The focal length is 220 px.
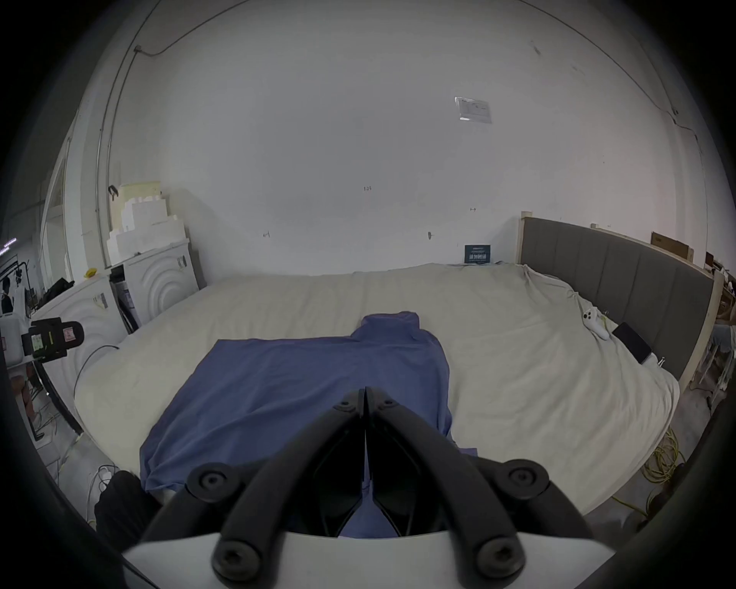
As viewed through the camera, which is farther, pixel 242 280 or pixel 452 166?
pixel 242 280

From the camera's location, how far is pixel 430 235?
1.20 meters

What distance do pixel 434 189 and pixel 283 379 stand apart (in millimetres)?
1169

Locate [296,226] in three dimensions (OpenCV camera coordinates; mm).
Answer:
(-425, -404, 1208)

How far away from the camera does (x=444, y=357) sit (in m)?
0.48

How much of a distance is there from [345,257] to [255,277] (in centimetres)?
57.8

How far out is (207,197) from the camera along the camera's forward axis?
1132 millimetres

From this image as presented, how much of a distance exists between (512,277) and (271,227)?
135.6cm

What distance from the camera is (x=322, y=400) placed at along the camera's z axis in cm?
39.4

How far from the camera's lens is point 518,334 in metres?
0.52

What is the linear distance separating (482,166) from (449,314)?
0.99m

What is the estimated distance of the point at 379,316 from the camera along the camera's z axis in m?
0.64

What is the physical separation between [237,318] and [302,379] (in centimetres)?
46.0

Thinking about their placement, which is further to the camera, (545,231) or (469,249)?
(469,249)

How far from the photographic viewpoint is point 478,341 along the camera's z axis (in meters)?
0.53

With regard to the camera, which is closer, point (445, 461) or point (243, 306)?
point (445, 461)

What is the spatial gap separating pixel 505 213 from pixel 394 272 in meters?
0.81

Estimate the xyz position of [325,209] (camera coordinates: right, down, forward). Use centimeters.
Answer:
(-24.3, -48.8, 116.6)

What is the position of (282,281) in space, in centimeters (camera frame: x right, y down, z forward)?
(-46.6, -7.3, 112.9)

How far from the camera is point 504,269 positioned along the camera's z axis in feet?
3.31

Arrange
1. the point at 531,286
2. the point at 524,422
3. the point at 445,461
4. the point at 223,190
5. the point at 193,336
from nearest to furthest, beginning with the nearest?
the point at 445,461 → the point at 524,422 → the point at 193,336 → the point at 531,286 → the point at 223,190

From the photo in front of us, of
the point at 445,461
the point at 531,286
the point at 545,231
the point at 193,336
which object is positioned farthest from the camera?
the point at 545,231

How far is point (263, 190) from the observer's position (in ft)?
3.69
